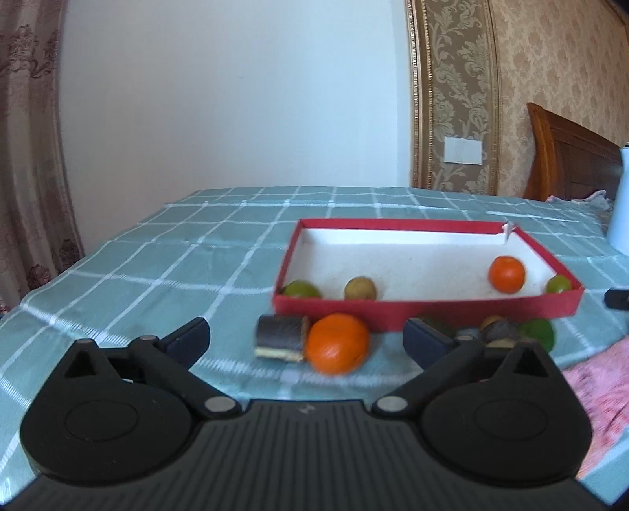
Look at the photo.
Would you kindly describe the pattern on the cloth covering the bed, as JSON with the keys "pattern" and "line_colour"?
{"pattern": "checked", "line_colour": "white"}

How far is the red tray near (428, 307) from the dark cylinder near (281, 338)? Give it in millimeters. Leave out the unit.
110

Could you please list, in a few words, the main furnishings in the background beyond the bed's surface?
Curtain, wooden headboard, patterned wallpaper, white wall plate

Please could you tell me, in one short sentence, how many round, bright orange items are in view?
There are two round, bright orange items.

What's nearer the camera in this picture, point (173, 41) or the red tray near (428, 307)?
red tray near (428, 307)

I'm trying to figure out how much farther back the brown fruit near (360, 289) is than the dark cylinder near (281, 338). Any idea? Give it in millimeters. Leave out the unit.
57

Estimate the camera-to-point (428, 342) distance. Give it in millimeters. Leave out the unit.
108

